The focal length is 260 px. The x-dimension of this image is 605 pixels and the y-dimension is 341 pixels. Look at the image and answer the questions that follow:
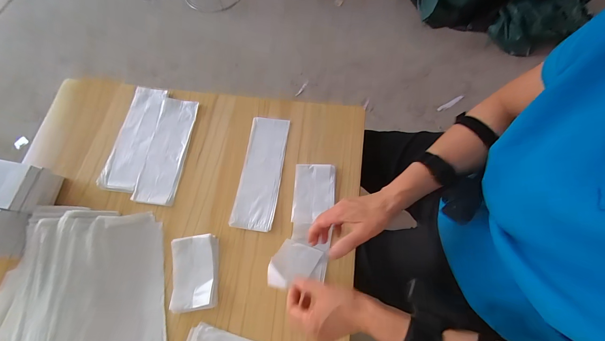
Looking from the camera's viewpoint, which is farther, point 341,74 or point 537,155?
point 341,74

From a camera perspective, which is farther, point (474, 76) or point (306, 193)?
point (474, 76)

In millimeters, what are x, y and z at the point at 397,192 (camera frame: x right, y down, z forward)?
(129, 30, 352)

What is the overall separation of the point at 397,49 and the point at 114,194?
1.128m

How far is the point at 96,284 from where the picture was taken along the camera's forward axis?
450mm

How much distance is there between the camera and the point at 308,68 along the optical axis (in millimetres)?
1129

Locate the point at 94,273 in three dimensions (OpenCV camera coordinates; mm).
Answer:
(-366, 180, 454)

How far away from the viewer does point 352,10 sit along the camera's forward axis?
1371 mm

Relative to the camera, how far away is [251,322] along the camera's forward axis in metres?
0.459

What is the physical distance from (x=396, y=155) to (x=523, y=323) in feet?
1.178

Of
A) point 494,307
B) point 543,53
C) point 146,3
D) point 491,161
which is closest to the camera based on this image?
point 491,161

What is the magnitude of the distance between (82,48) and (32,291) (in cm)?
146.9

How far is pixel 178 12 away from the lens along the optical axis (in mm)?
1283

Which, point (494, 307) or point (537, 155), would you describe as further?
point (494, 307)

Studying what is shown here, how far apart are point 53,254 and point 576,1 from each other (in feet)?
5.926

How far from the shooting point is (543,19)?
3.354ft

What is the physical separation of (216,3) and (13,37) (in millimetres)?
992

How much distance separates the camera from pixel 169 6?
1272 millimetres

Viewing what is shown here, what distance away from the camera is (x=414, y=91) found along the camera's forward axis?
110.5 cm

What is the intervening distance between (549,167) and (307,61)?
0.983 metres

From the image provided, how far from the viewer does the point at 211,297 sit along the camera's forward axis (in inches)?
18.37

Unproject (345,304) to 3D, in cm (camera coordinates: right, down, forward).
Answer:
(5.6, 17.4, 33.6)

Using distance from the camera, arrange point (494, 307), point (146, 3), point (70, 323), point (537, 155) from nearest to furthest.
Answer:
point (537, 155) → point (494, 307) → point (70, 323) → point (146, 3)
